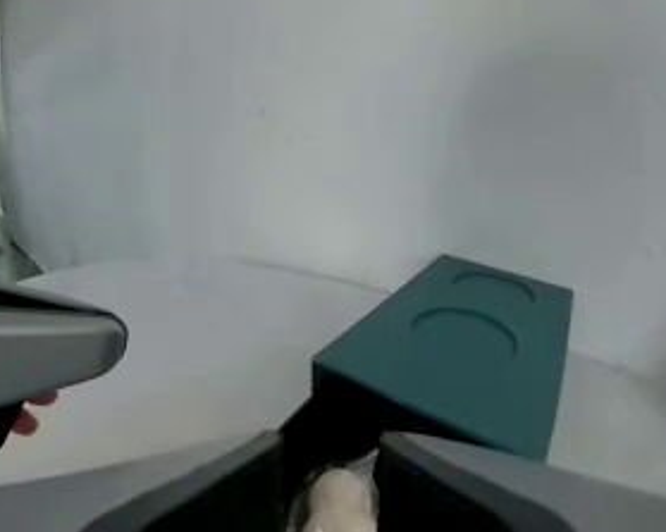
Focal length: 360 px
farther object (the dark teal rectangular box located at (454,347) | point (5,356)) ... dark teal rectangular box located at (454,347)
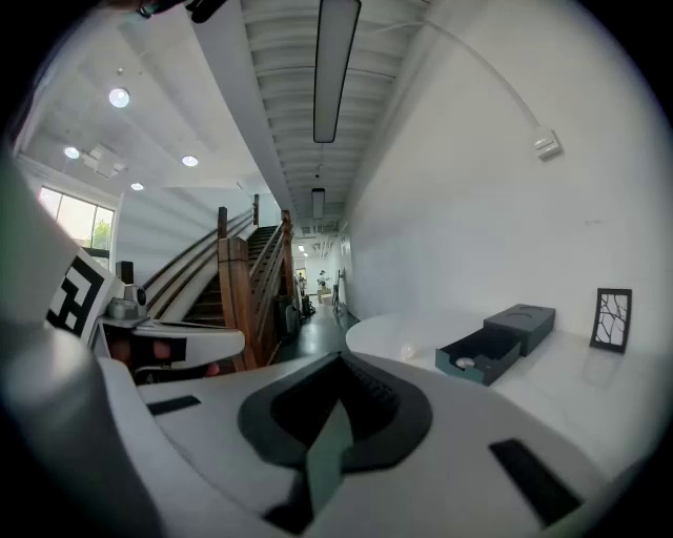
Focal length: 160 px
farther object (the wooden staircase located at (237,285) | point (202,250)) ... point (202,250)
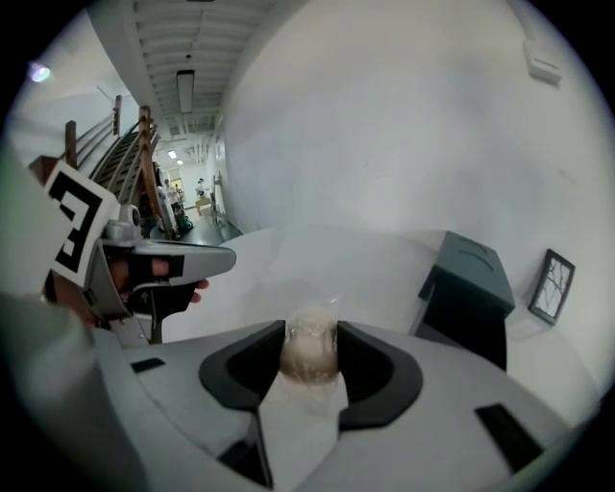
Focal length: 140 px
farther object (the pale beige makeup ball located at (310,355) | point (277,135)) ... point (277,135)
